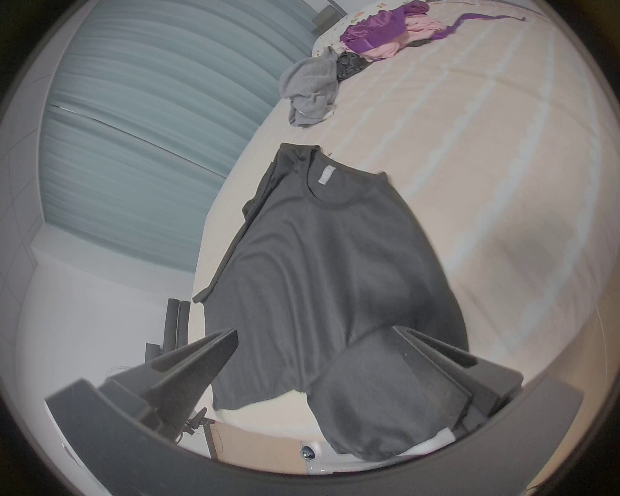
Operator: The point at (x=433, y=278) — depth, in cm?
Robot: 10.8 cm.
Operator: Let me know how far beyond the point at (x=335, y=245) the point at (x=244, y=221) sits along the viewing direction. [cm]
Robot: 27.5 cm.
Operator: From where the camera stands, is the point at (x=334, y=132) or the point at (x=174, y=341) closer?
Robot: The point at (x=334, y=132).
Operator: How far is the point at (x=220, y=228) from me, looking through this camera, in cm?
Robot: 71.0 cm.
Operator: Let me know the depth of the point at (x=235, y=127). [cm]
Robot: 115.5 cm.
